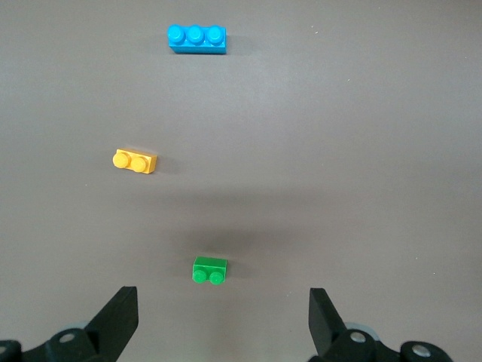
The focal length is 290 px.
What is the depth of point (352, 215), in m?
0.579
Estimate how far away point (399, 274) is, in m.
0.605
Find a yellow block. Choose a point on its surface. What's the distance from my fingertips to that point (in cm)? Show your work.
Where the fingertips would meet: pixel (225, 294), depth ≈ 16.4 cm
Yellow block: pixel (138, 161), depth ≈ 51.1 cm
Ahead = object depth - fingertip depth = 51.1 - 16.4 = 34.7 cm
Right of the fingertips ≈ -17.4 cm
Down from the fingertips ≈ -10.2 cm
Total distance = √(ahead² + right² + down²) = √(34.7² + (-17.4)² + (-10.2)²) = 40.1 cm
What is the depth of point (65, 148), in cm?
54.9
